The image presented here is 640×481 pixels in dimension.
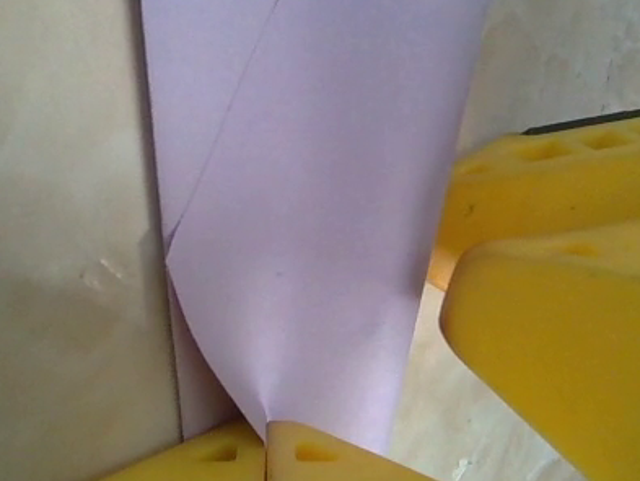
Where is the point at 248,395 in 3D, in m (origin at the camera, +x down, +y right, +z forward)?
(0.021, -0.010, 0.087)

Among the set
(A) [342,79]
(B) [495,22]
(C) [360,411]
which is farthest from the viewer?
(B) [495,22]

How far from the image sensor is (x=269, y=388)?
89mm

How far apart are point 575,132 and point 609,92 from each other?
0.099 meters

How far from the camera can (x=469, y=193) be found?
116mm

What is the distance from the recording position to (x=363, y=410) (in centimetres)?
10.7

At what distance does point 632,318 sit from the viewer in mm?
75

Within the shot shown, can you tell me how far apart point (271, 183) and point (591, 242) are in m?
0.042

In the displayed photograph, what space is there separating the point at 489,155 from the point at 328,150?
5.5 cm

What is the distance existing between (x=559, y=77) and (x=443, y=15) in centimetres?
9.3

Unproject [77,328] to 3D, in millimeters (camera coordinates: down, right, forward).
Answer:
(9, -26, 67)

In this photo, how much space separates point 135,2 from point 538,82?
0.124m

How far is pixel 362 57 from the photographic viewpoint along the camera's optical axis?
0.086 metres

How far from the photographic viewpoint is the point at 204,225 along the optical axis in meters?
0.077

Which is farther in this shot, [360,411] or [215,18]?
[360,411]

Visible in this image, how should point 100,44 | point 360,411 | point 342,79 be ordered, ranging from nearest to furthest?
point 100,44
point 342,79
point 360,411

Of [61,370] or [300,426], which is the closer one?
[61,370]

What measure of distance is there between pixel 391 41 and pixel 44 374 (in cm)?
6.2

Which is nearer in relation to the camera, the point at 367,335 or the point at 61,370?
the point at 61,370

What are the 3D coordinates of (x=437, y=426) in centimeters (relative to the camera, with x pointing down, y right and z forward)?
(4.4, 2.8, 15.7)

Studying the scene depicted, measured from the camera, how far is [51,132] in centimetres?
6.0

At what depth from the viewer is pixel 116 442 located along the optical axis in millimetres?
75

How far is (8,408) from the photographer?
62 mm
